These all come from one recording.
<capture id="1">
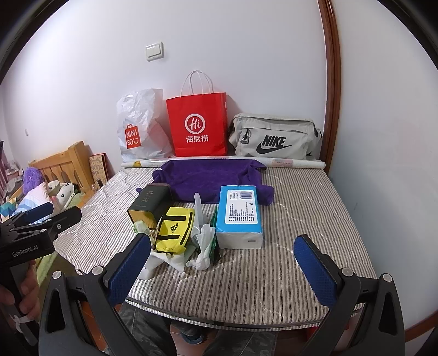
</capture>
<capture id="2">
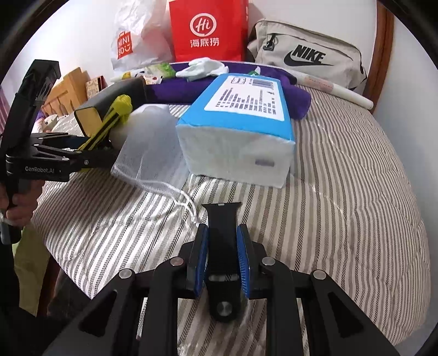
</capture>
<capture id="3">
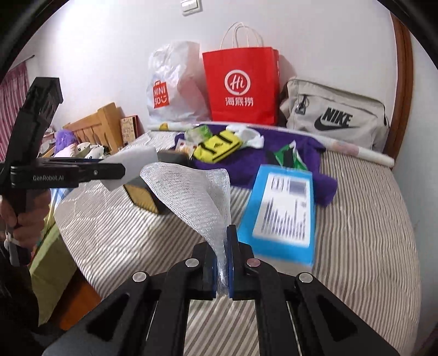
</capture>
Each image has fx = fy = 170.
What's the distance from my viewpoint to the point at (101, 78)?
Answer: ~75.1 cm
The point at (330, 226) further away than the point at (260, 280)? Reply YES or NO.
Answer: YES
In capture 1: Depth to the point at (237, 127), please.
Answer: ~64.7 cm
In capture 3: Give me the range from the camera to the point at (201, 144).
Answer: ~39.0 cm
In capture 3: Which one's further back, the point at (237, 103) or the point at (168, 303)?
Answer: the point at (237, 103)
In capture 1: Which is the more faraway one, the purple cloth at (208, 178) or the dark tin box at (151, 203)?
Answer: the purple cloth
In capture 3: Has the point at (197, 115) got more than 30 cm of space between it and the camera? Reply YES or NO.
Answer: YES
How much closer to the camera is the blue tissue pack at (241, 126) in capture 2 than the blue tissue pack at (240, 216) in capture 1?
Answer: 22.5 cm
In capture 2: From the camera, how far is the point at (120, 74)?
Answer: ~44.3 cm
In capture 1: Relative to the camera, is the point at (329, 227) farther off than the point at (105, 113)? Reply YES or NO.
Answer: NO
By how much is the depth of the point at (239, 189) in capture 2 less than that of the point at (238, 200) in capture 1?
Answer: 22.8 cm
